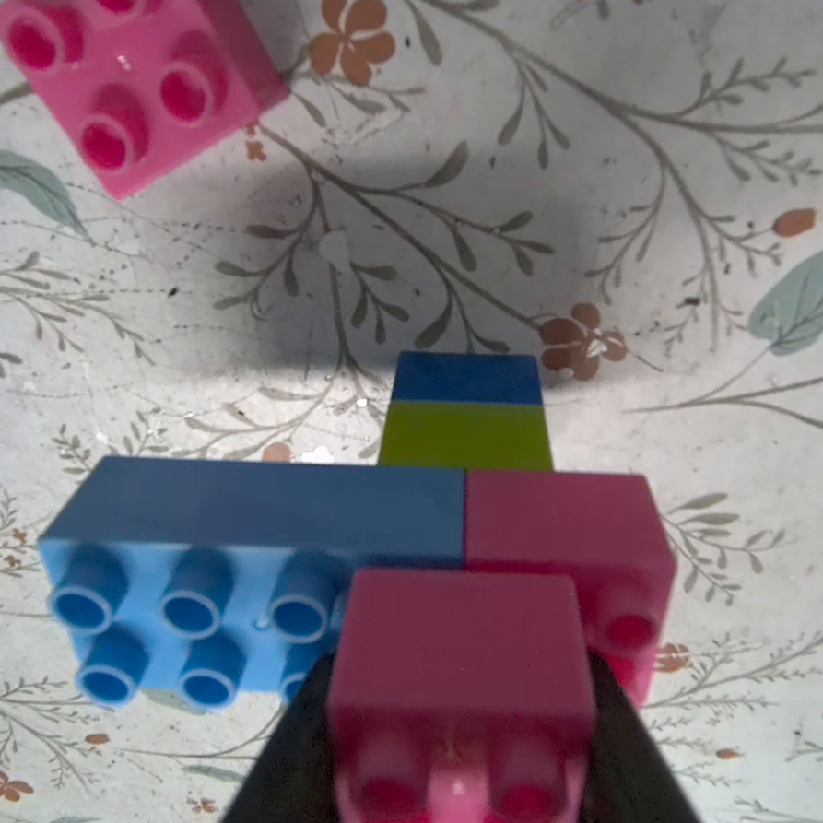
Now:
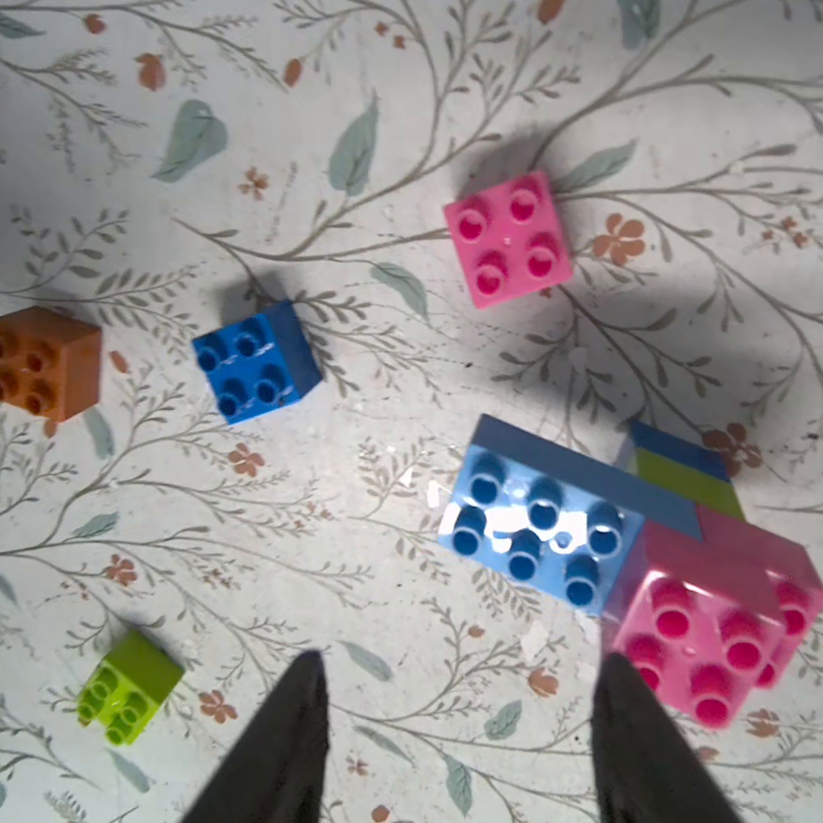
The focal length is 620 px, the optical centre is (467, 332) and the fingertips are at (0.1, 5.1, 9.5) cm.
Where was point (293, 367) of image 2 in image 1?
out of view
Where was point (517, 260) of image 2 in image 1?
[150, 95]
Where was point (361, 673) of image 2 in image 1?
[171, 712]
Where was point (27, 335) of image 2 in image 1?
out of view
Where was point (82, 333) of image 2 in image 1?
out of view
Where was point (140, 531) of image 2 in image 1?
out of view
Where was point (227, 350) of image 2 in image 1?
out of view
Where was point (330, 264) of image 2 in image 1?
out of view
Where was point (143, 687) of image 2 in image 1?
out of view
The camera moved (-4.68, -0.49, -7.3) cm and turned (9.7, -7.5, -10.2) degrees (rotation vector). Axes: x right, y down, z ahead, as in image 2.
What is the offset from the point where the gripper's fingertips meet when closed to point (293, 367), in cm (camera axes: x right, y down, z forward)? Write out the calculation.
Match in image 1: out of view, so can't triangulate
Estimated depth ≈ 21.5 cm
Right of the camera = (x - centre x) · depth / focal length = (293 - 467) · 21.5 / 620 = -6.0 cm
Down from the camera = (y - centre y) · depth / focal length = (367 - 332) · 21.5 / 620 = 1.2 cm
Offset = (right, down, depth) - fingertips = (-6.0, 1.2, 21.5) - (0.1, 5.1, 9.5) = (-6.1, -3.9, 12.0) cm
Between the fingers? no
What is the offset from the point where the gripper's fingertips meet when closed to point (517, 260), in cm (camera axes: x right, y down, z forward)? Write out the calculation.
Match in image 1: (150, 95)
Lens distortion: small
With the camera's turn undone = (150, 95) rotated by (-9.7, 7.5, 10.2) degrees = (292, 178)
Disparity in x = 292 - 517 = -225 px
Pixels from centre = 292 - 467 = -175 px
Depth = (focal length · move right - pixels from centre · move ahead) / disparity = (620 · (-4.68) - (-175) · (-7.3)) / (-225) = (-2901.6 - 1277.5) / (-225) = -4179.1 / (-225) = 18.6 cm
Right of the camera ≈ 1.5 cm
Down from the camera ≈ -2.0 cm
Offset = (right, down, depth) - fingertips = (1.5, -2.0, 18.6) - (0.1, 5.1, 9.5) = (1.4, -7.1, 9.1) cm
Between the fingers? no
